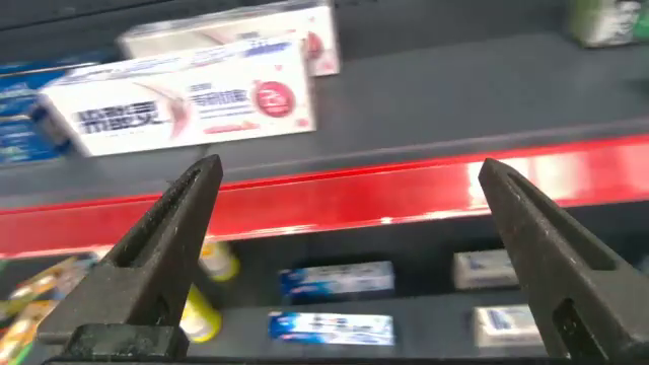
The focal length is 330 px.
Moving sideways, through which edge could the red edge strip leave the frame only after the longer trip: right or left? Answer: Left.
To centre the red edge strip, which direction would be productive to pan, left or right? Answer: Right.
